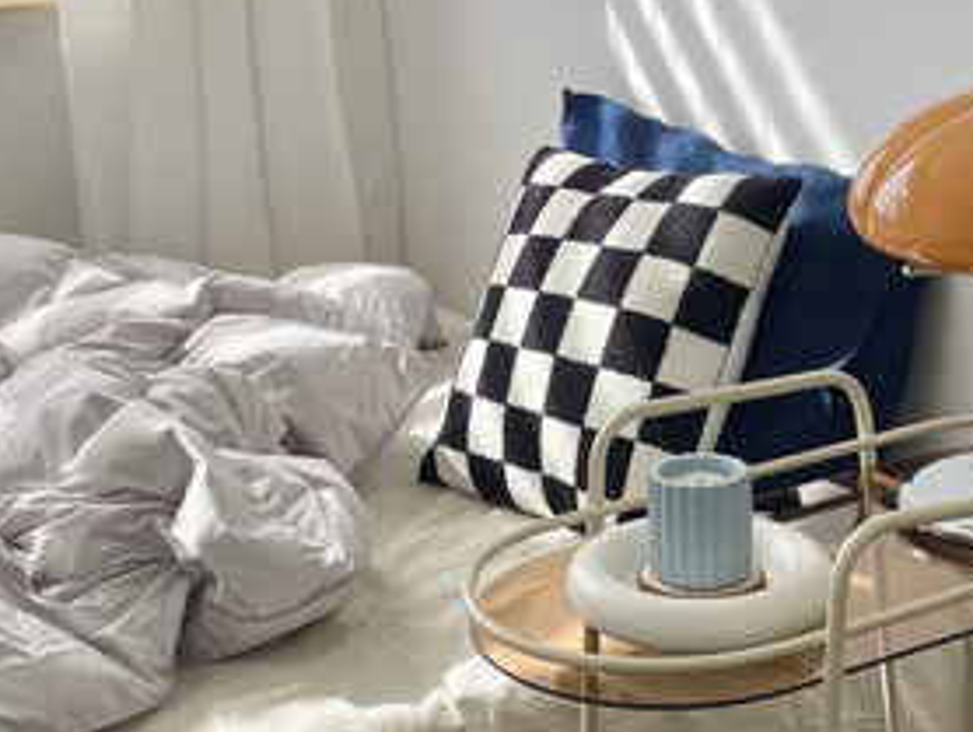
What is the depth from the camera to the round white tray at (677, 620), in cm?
148.0
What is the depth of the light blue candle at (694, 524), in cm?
150.5
